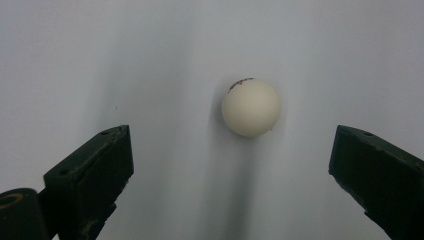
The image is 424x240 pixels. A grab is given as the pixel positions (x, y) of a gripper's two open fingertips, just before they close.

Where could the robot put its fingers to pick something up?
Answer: [[212, 94], [286, 130]]

